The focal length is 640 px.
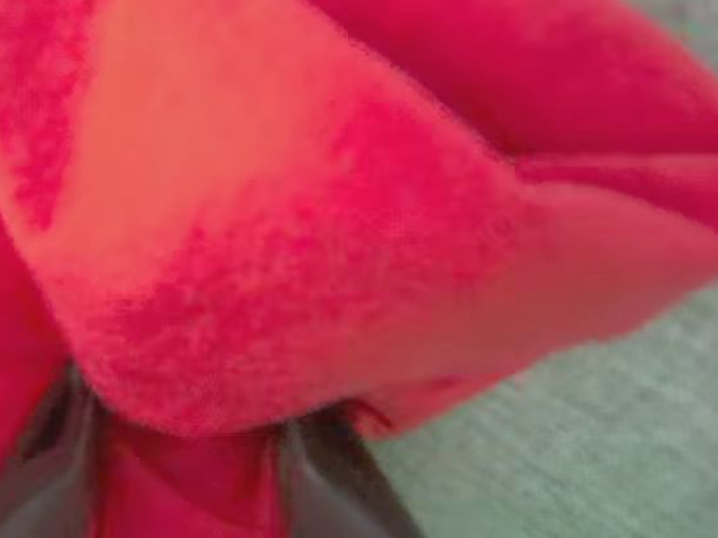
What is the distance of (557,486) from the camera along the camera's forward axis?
9.3cm

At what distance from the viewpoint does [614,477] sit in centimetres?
9.2

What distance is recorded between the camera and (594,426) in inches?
3.60

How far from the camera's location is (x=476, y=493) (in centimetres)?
9.3

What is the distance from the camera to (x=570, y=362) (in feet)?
0.30
